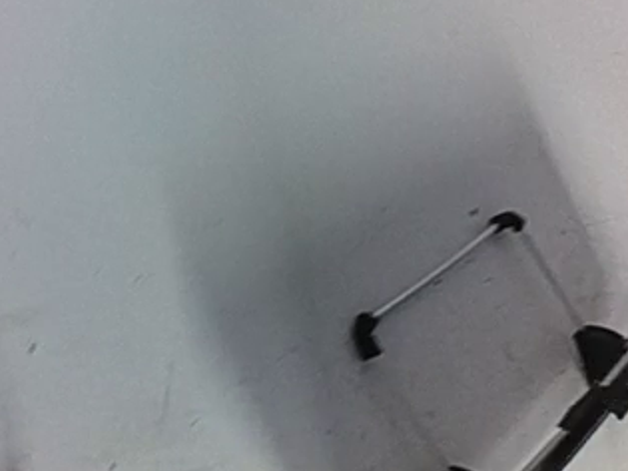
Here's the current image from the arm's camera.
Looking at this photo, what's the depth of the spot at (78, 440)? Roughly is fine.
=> It's roughly 11 inches from the lens.
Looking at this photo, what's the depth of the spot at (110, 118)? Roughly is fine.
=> It's roughly 13 inches from the lens.
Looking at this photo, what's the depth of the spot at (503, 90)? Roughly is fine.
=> It's roughly 20 inches from the lens.
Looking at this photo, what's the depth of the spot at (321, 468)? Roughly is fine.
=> It's roughly 13 inches from the lens.
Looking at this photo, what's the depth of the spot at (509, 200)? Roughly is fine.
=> It's roughly 18 inches from the lens.
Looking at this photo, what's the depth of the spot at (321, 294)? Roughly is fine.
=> It's roughly 14 inches from the lens.
